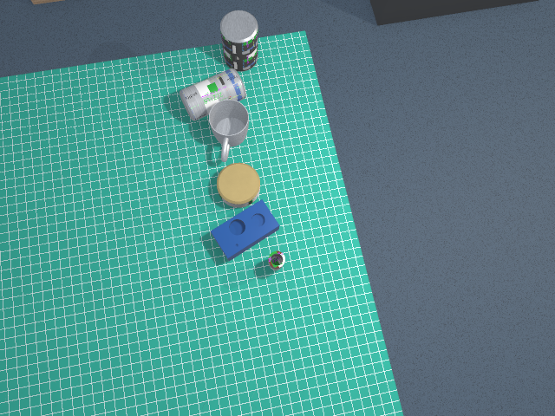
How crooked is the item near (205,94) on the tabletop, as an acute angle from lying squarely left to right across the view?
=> 28°
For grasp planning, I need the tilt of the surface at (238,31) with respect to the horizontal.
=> 0°
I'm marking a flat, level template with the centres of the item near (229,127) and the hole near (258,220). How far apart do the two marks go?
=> 21 cm
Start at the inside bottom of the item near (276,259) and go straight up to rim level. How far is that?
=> 5 cm
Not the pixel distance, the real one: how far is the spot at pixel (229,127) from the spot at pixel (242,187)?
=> 15 cm
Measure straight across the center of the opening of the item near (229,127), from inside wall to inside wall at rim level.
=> 7 cm
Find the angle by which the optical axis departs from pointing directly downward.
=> 15°
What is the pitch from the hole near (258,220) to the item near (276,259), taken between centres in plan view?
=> 8 cm
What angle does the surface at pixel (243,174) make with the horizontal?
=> 0°
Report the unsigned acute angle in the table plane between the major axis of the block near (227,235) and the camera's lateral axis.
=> 33°
